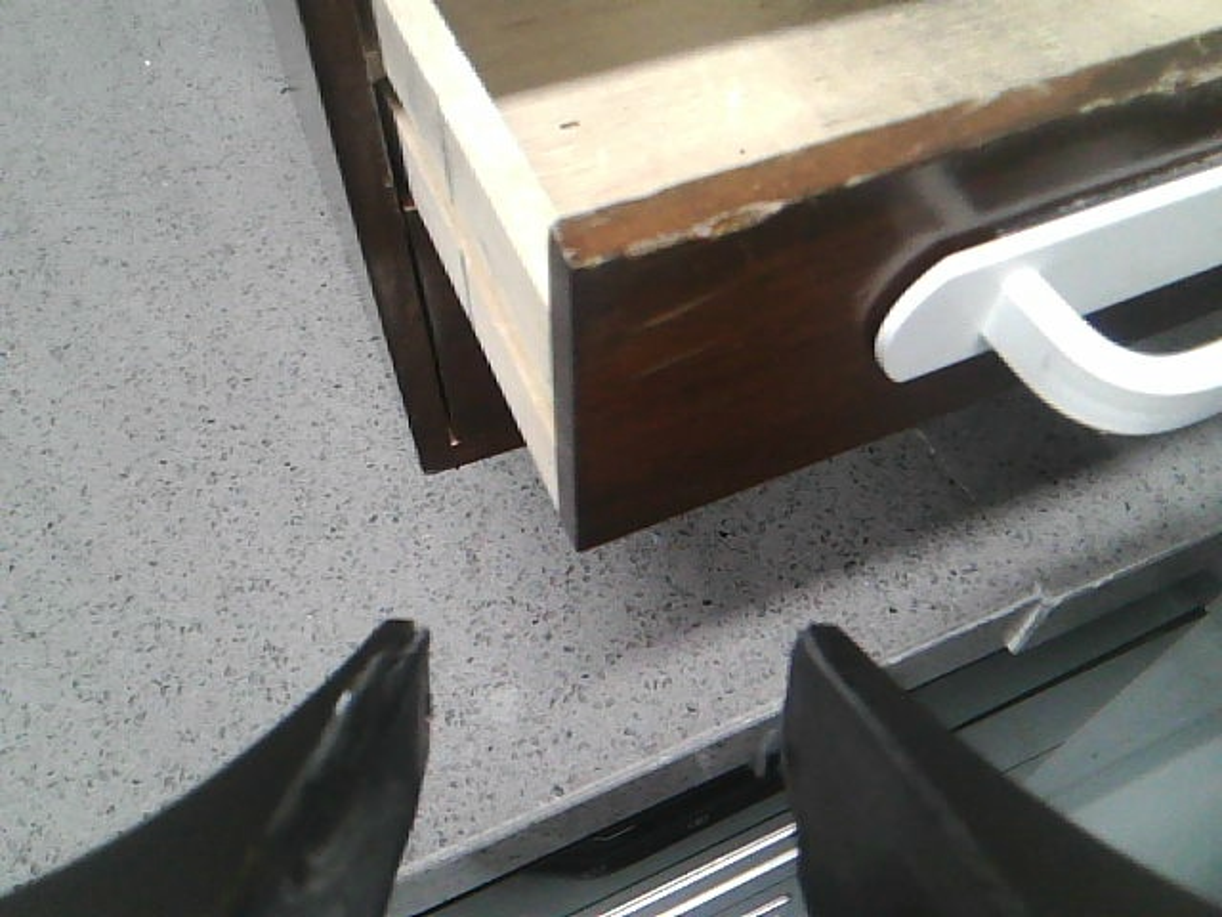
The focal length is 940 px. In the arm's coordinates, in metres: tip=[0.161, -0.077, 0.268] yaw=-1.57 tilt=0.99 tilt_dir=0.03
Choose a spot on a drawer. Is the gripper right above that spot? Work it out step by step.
Drawer: pixel (680, 199)
Going straight down, the gripper lands at: (612, 915)
Offset right in the image ≈ 0.009 m
Offset up in the image ≈ 0.056 m
Image right, in the arm's axes = (cos(yaw), sin(yaw)) = (cos(-1.57), sin(-1.57)) = (0.001, -1.000)
Image up, in the arm's axes = (-sin(yaw), cos(yaw)) = (1.000, 0.001)
Move = offset right × image right + offset up × image up = 0.009 × (0.001, -1.000) + 0.056 × (1.000, 0.001) = (0.056, -0.009) m
Target = tip + move = (0.161, -0.077) + (0.056, -0.009) = (0.217, -0.086) m
Distance to move = √(0.056² + (-0.009)²) = 0.057 m
Lined up (within 0.02 m)? 0.057 ≥ 0.02, so no
